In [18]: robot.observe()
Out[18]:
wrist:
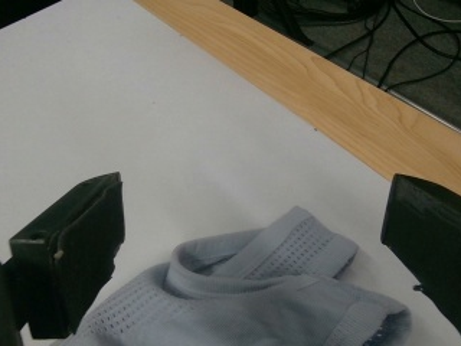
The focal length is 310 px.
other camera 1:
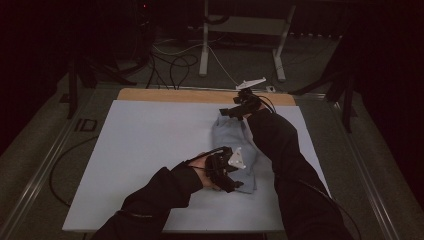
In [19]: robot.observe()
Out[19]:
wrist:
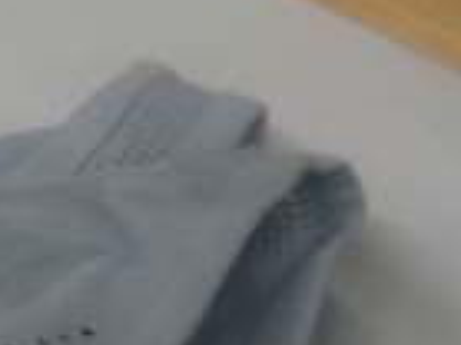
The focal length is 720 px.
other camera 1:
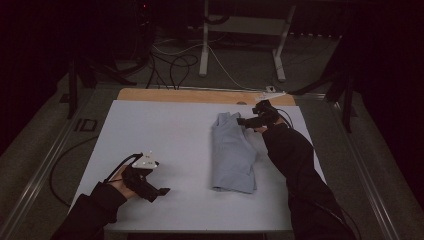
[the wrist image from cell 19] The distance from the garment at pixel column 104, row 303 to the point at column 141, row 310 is 0.9 cm.
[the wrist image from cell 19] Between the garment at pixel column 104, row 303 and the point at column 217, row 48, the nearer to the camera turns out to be the garment at pixel column 104, row 303.
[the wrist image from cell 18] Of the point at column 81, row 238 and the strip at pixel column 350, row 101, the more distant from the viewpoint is the strip at pixel column 350, row 101.
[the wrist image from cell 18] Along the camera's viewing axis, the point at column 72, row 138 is 28.4 cm out.
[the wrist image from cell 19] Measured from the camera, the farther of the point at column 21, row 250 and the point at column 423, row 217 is the point at column 423, row 217.
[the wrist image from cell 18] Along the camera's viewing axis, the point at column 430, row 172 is 25.9 cm out.
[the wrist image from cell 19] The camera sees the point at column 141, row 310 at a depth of 15.8 cm.
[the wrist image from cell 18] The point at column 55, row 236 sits 6.1 cm from the camera.
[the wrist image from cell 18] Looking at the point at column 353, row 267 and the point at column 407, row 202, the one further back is the point at column 353, row 267.
